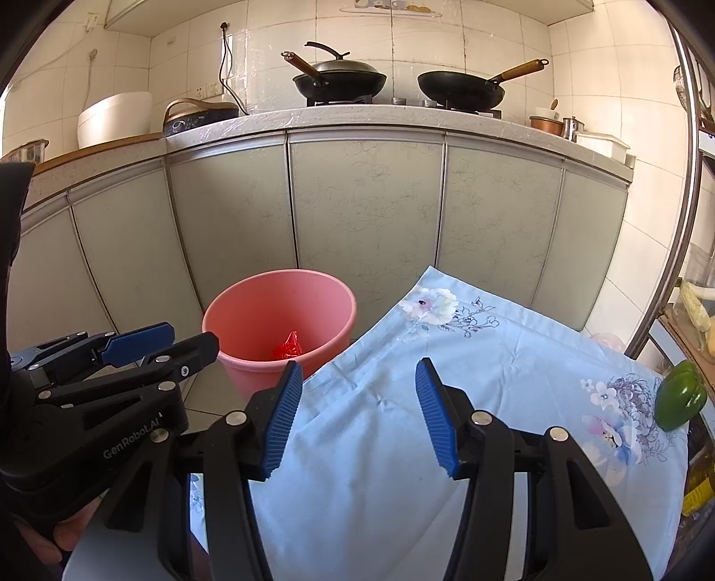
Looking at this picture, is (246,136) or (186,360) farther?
(246,136)

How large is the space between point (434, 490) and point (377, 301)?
0.686 meters

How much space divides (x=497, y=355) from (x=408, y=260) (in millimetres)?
500

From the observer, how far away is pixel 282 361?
0.291 metres

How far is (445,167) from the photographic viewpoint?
0.626 meters

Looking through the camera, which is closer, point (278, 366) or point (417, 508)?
point (417, 508)

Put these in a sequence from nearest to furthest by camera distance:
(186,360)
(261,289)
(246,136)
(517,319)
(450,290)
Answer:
(186,360) → (517,319) → (450,290) → (261,289) → (246,136)

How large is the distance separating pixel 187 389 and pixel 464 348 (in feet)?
2.946

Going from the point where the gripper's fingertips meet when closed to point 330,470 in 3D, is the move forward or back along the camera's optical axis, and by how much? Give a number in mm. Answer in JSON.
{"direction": "forward", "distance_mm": 70}

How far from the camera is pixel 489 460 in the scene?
2.23 inches

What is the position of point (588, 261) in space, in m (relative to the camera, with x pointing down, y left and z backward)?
(-0.122, -0.856, -0.750)

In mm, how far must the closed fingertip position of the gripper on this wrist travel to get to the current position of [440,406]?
52

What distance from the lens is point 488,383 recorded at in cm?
27.4

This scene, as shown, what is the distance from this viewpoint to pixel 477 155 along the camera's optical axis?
60.1 cm

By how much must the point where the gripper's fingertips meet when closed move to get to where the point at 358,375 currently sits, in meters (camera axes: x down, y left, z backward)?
(0.052, 0.002, -0.161)

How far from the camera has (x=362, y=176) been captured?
2.122ft

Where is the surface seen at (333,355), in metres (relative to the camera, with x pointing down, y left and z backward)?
(0.075, 0.031, -0.330)

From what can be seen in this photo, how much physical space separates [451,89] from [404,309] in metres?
0.764

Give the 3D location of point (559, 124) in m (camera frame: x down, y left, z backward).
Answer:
(-0.740, -0.874, -0.775)

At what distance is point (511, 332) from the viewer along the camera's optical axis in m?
0.335

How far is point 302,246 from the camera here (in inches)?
29.63

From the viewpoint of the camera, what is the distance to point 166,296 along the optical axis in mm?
654

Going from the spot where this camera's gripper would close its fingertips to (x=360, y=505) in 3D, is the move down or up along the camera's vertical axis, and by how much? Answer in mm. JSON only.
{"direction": "down", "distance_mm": 132}

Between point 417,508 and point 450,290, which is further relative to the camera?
point 450,290

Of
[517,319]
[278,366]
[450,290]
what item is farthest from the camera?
[450,290]

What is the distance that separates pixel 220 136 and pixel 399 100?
49.6 cm

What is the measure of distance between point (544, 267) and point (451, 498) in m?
0.856
